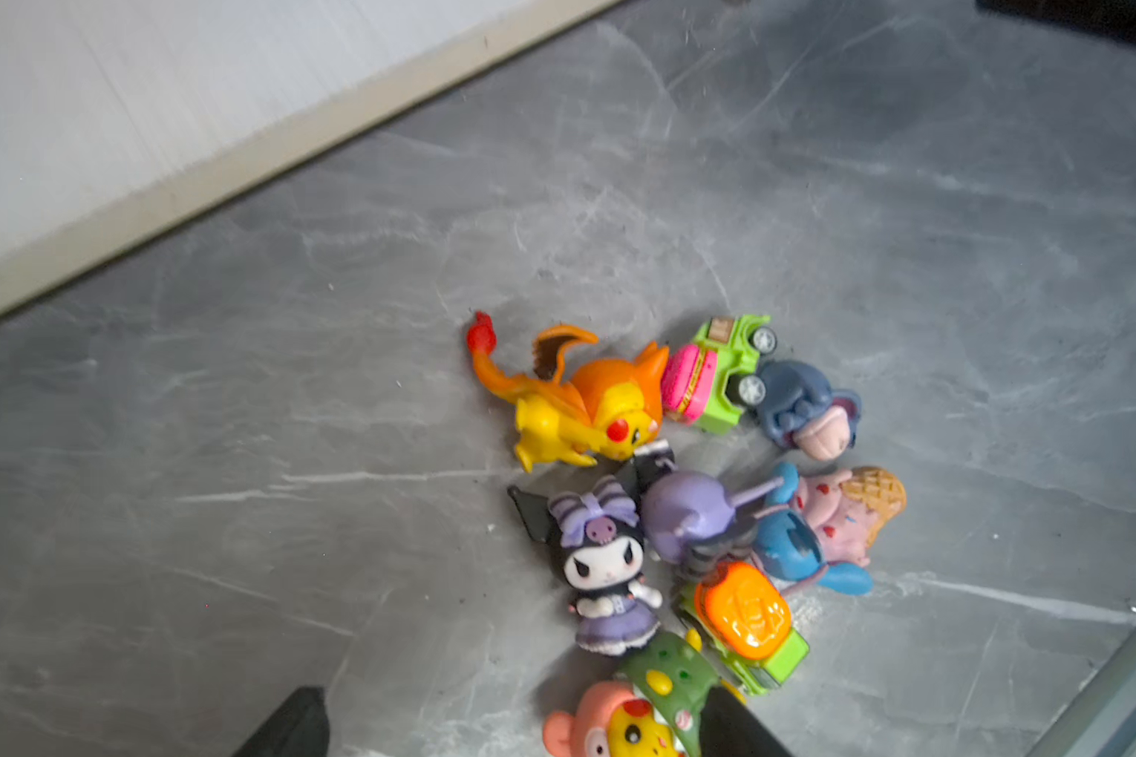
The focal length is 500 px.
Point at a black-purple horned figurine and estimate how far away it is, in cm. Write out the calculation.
Location: (587, 525)
Endpoints: (558, 575), (643, 537)
Apparent size = √((643 - 558)² + (575 - 537)²) = 93 px
Actual size ≈ 3.4 cm
Distance from the camera = focal length · actual size / apparent size = 500 · 3.4 / 93 = 18.3 cm
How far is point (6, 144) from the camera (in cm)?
15.4
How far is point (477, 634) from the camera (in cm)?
19.9
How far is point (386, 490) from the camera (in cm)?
20.7
